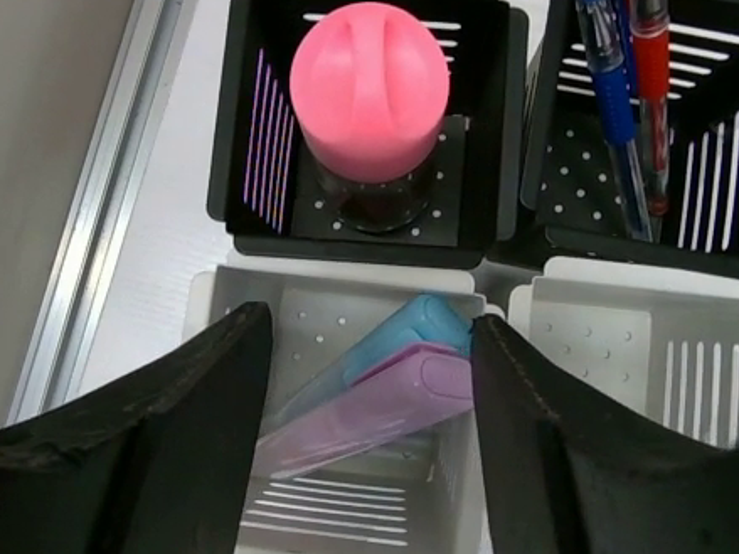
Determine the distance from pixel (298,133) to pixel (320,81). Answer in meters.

Best guess: 0.124 meters.

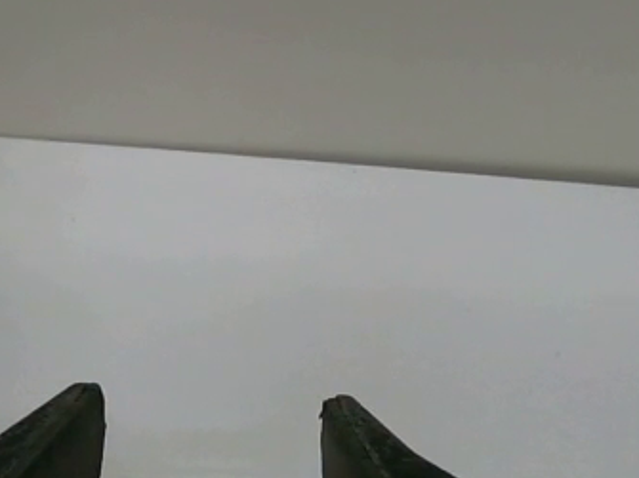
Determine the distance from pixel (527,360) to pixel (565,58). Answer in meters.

Best guess: 0.167 meters.

